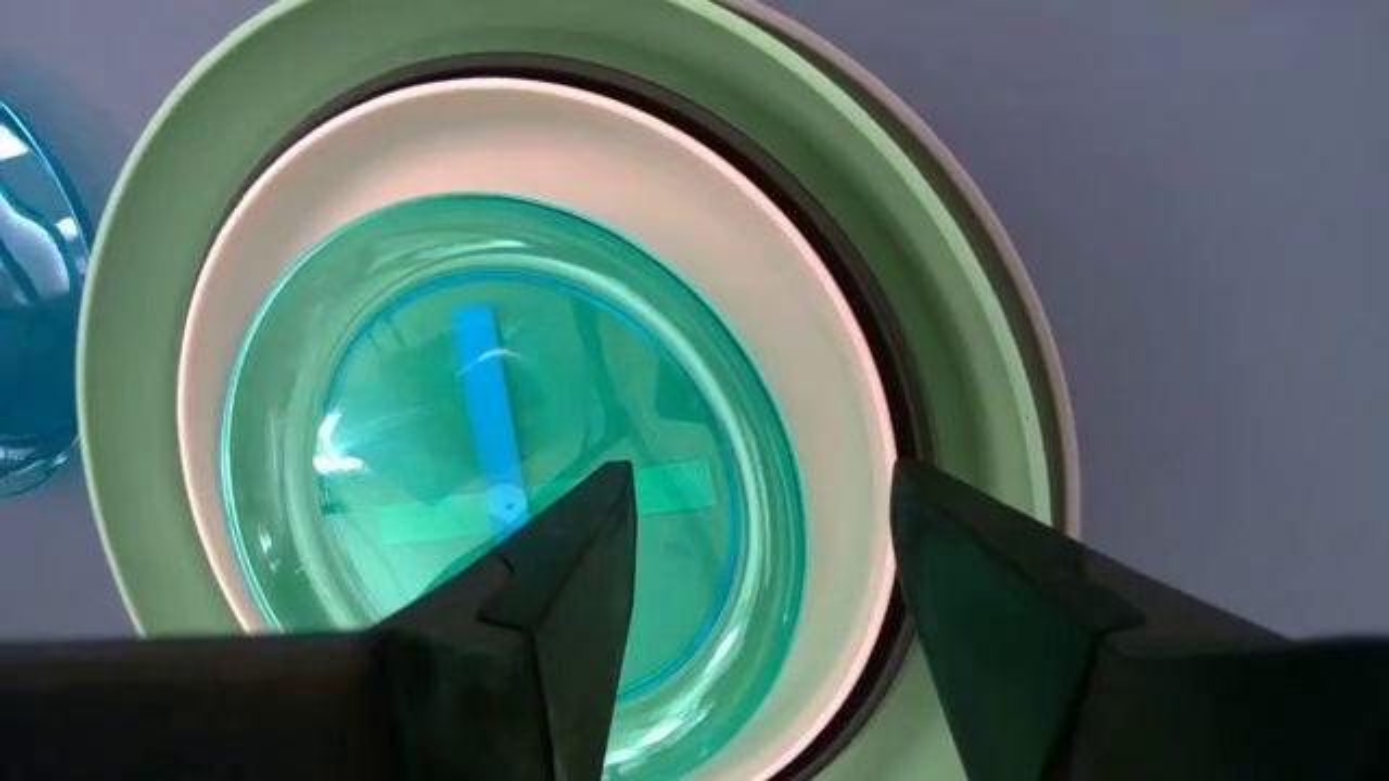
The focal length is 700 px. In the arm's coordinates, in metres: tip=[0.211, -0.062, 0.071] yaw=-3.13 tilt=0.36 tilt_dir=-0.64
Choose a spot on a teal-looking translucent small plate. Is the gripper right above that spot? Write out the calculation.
Teal-looking translucent small plate: pixel (413, 413)
Going straight down, the gripper lands at: (802, 449)
Gap right in the picture ≈ -0.106 m
Gap up in the picture ≈ 0.000 m
Picture right, in the arm's axes = (cos(yaw), sin(yaw)) = (cos(-3.13), sin(-3.13)) = (-1.000, -0.012)
Picture up, in the arm's axes = (-sin(yaw), cos(yaw)) = (0.012, -1.000)
Move = gap right × picture right + gap up × picture up = -0.106 × (-1.000, -0.012) + 0.000 × (0.012, -1.000) = (0.106, 0.001) m
Target = tip + move = (0.211, -0.062) + (0.106, 0.001) = (0.317, -0.061) m
Distance to move = √(0.106² + 0.001²) = 0.106 m
Lined up (within 0.02 m)? 0.106 ≥ 0.02, so no
